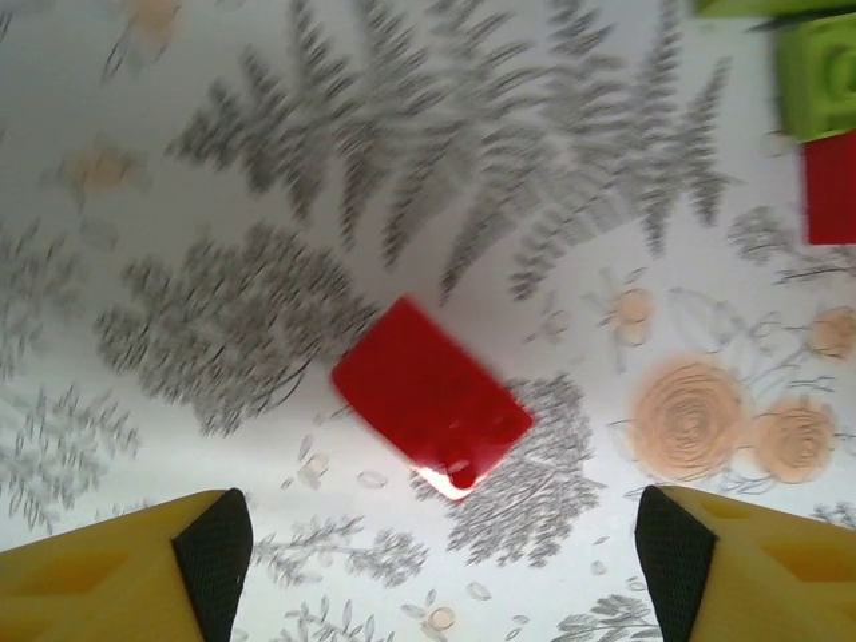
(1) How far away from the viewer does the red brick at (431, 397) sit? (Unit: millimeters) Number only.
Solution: 135
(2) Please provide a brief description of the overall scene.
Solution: The view shows a pale surface printed with grey ferns, foliage and soft orange flowers. A glossy red block lies near the centre, while green and red pieces are partly visible towards the upper right.
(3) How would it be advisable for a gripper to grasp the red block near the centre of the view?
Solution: It should close gently on the block's two opposite long sides, keeping the fingers aligned with its angled orientation.
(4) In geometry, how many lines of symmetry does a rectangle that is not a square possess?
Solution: Such a rectangle possesses exactly two lines of symmetry.
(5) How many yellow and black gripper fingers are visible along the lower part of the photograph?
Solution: Two gripper fingers.
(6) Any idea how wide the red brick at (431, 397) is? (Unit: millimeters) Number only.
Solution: 30
